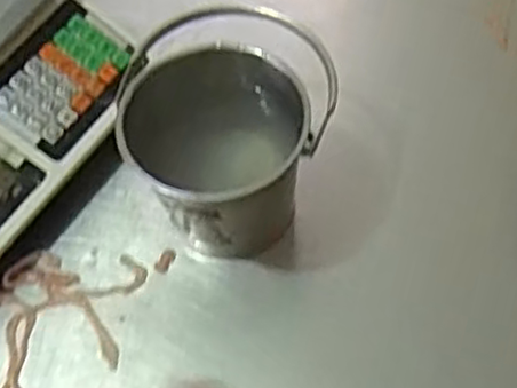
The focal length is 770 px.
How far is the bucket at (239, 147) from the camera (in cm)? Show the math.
Edge pixels: (225, 5), (225, 258)
True size: about 20.6 cm
Size in pixels = 258 - 5 = 253 px
Distance = focal length * true size / size in pixels = 770 * 20.6 / 253 = 62.7 cm
